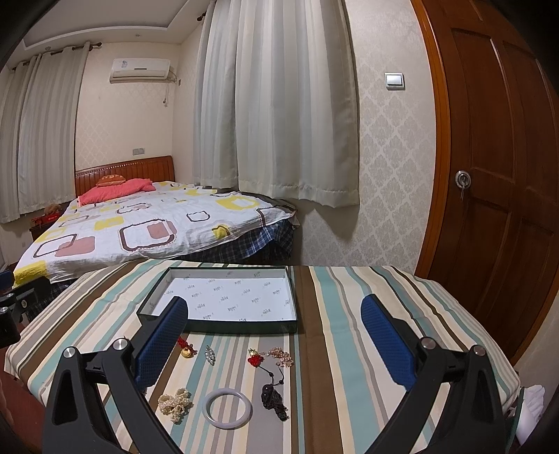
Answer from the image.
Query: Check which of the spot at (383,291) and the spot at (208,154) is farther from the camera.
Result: the spot at (208,154)
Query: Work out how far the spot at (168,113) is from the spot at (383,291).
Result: 307.6 cm
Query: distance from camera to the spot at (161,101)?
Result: 213.9 cm
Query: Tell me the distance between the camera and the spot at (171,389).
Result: 24.3 cm
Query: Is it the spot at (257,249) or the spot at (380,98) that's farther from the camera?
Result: the spot at (257,249)
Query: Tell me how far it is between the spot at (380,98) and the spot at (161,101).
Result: 272.6 cm
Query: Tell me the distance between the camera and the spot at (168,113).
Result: 227.4 cm
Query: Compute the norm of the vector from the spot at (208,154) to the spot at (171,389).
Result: 161.0 cm
